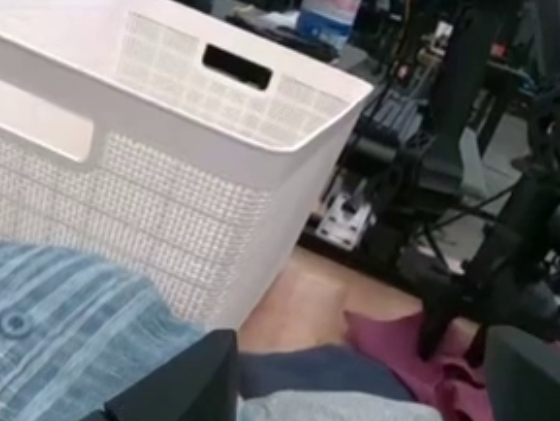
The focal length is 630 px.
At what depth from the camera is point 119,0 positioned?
0.674 metres

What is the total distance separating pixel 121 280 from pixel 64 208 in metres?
0.081

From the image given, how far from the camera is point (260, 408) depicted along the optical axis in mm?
392

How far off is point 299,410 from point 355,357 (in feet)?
0.549

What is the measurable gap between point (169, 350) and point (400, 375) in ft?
0.984

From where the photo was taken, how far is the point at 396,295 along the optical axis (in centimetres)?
73.5

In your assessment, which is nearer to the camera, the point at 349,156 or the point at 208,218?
the point at 208,218

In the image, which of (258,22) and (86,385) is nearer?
(86,385)

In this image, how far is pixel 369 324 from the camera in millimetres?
618

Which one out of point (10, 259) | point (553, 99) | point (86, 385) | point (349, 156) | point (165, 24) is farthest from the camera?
point (349, 156)

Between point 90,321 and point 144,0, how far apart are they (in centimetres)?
49.0

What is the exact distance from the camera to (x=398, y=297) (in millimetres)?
732

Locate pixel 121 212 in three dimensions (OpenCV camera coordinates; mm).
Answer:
(-91, 1, 363)

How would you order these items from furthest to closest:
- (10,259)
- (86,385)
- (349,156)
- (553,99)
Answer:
(349,156) → (553,99) → (10,259) → (86,385)

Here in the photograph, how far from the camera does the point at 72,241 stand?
1.249 feet

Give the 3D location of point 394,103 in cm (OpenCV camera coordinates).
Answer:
(20.1, -18.6, 110.6)

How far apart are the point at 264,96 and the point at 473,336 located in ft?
1.096

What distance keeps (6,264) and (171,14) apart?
43.4 centimetres

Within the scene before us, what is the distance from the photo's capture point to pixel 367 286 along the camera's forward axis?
2.417ft

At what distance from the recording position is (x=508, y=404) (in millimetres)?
94

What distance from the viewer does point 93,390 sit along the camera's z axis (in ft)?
0.893

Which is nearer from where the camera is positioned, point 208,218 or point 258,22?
point 208,218

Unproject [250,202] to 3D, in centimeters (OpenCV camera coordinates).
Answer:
(-1.6, -0.4, 34.4)
